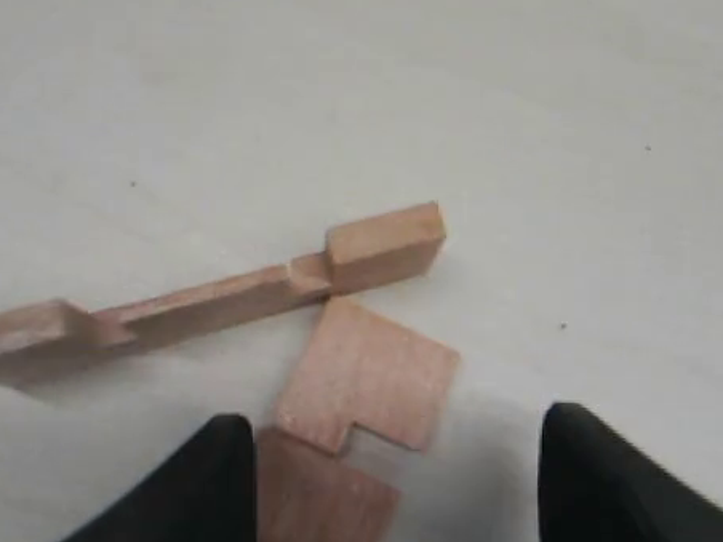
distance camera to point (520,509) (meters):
0.138
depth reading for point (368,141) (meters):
0.155
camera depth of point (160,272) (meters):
0.145
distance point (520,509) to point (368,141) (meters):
0.074
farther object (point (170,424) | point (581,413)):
point (170,424)
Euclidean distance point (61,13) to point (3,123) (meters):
0.026
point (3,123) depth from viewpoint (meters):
0.151
